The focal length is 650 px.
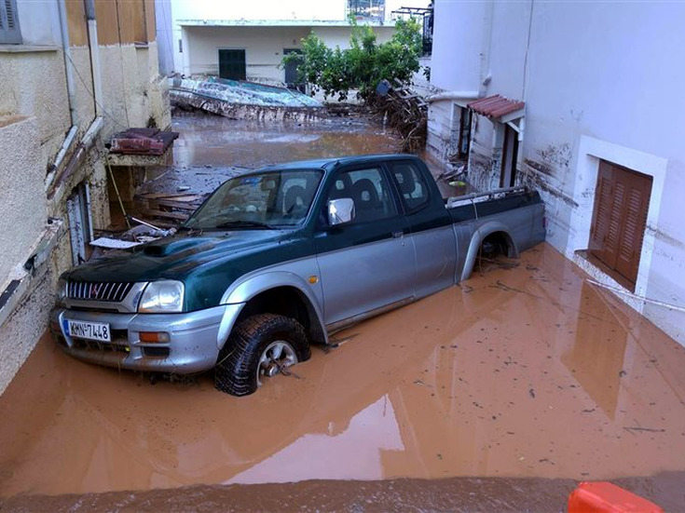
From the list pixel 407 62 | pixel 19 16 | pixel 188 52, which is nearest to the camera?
pixel 19 16

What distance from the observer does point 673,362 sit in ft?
18.3

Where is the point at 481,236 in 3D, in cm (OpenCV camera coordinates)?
(153, -23, 731)

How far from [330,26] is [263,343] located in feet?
95.4

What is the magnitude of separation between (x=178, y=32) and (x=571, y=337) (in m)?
29.5

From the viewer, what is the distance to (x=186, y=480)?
13.2ft

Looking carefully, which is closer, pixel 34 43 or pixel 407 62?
pixel 34 43

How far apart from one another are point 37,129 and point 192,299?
2.86 meters

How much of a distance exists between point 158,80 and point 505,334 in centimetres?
1153

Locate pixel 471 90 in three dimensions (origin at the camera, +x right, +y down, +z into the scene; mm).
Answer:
(2567, -3322, 13228)

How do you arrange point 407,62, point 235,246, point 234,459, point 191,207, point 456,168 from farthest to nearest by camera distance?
point 407,62 > point 456,168 > point 191,207 > point 235,246 > point 234,459

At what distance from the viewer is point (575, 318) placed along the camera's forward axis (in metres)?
6.66

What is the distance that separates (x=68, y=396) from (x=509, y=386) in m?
3.45

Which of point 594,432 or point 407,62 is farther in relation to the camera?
point 407,62

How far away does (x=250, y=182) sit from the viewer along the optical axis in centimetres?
625

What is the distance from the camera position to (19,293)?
16.8 ft

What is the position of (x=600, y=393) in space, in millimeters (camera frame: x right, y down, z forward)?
(1962, 1044, 5086)

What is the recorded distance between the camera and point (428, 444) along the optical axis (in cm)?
446

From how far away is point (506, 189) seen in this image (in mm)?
8013

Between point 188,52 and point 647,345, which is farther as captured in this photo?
point 188,52

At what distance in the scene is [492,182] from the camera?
39.0 ft

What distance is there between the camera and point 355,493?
12.8 ft

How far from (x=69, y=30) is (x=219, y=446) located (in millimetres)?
6271
